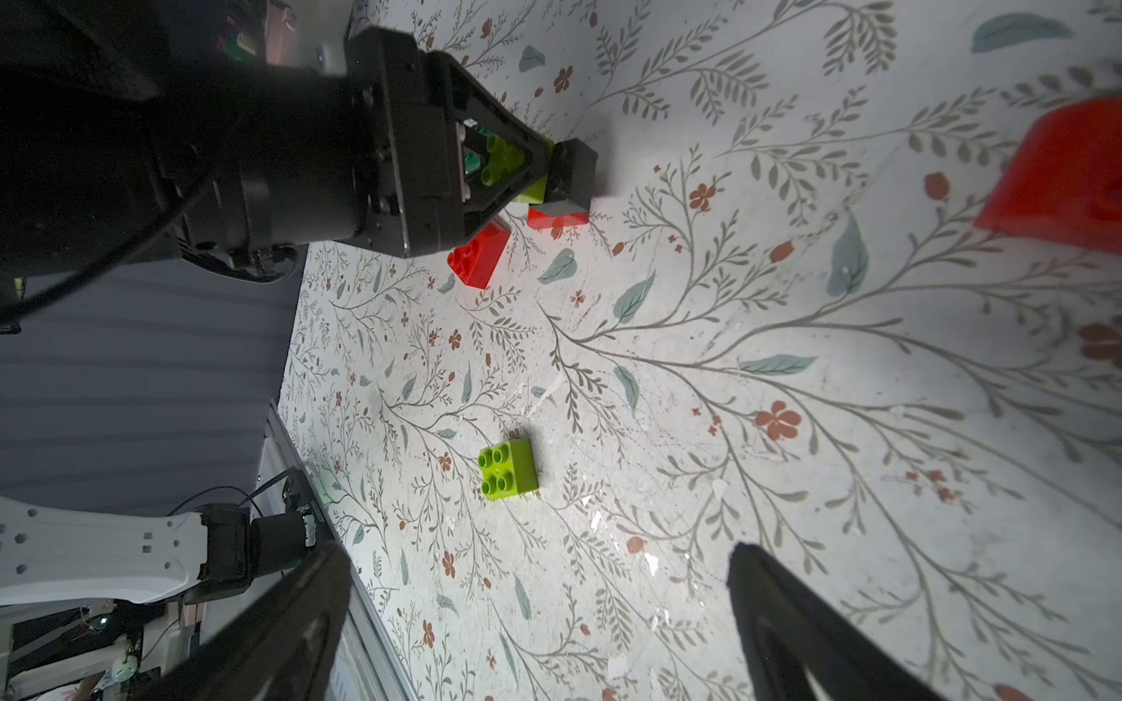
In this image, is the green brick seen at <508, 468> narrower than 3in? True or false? true
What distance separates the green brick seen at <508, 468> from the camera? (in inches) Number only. 9.9
